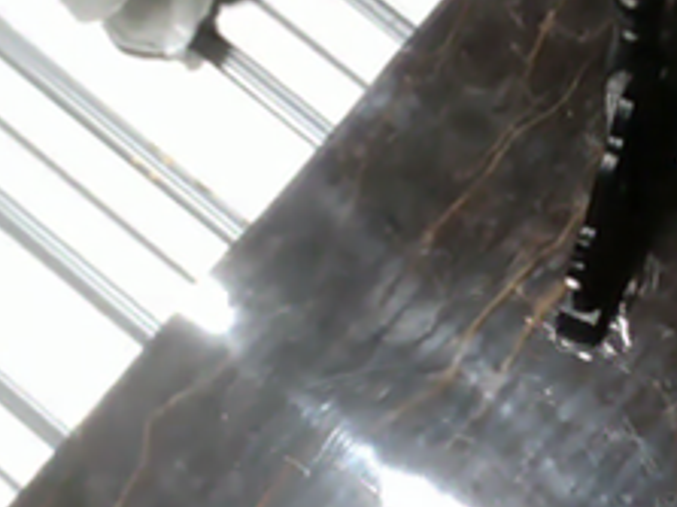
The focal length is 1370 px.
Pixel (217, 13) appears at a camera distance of 50.0 cm.
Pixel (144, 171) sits 49.3 cm from the camera.
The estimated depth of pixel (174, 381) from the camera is 47.3 cm.
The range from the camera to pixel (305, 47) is 49.1 cm.
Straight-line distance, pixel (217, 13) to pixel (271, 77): 3.1 cm.
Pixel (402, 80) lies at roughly 47.9 cm from the camera.
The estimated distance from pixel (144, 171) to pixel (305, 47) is 7.0 cm.
